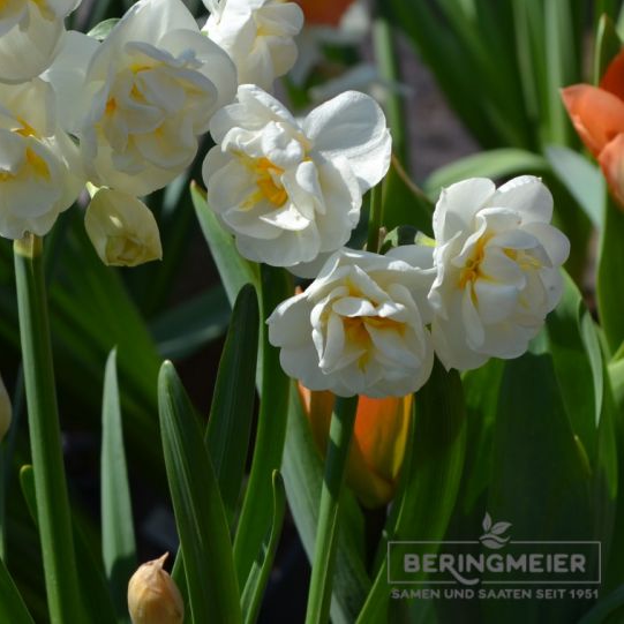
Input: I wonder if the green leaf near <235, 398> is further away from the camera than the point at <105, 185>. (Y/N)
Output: Y.
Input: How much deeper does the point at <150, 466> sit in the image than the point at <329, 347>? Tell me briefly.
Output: 12.1 inches more distance.
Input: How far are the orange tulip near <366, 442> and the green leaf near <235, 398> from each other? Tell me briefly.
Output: Straight line: 2.0 inches.
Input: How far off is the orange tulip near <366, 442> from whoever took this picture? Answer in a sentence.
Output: It's roughly 17.4 inches from the lens.
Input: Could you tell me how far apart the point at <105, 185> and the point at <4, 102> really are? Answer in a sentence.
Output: The distance is about 1.0 inches.
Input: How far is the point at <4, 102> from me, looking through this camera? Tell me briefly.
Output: About 13.7 inches from the camera.
